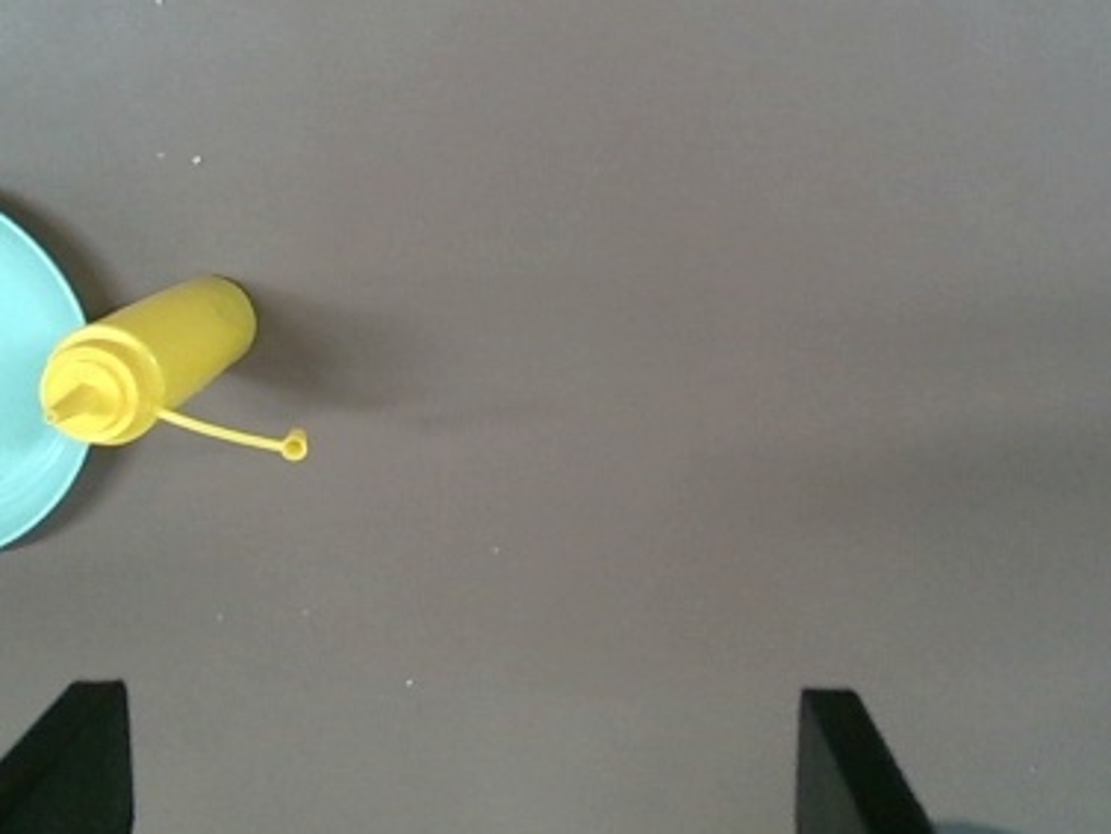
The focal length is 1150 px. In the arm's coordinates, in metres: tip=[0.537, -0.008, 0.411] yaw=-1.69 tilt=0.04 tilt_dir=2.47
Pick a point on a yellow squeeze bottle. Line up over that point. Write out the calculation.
Yellow squeeze bottle: at (119, 375)
Spot straight below the gripper: (536, 296)
Offset right in the image ~ -0.151 m
Offset up in the image ~ -0.006 m
Image right, in the arm's axes = (cos(yaw), sin(yaw)) = (cos(-1.69), sin(-1.69)) = (-0.119, -0.993)
Image up, in the arm's axes = (-sin(yaw), cos(yaw)) = (0.993, -0.119)
Move = offset right * image right + offset up * image up = -0.151 * (-0.119, -0.993) + (-0.006) * (0.993, -0.119) = (0.012, 0.151) m
Target = tip + move = (0.537, -0.008) + (0.012, 0.151) = (0.549, 0.143) m
Distance to move = sqrt(0.012**2 + 0.151**2) = 0.151 m
Lined up already (within 0.02 m)? 0.151 >= 0.02, so no
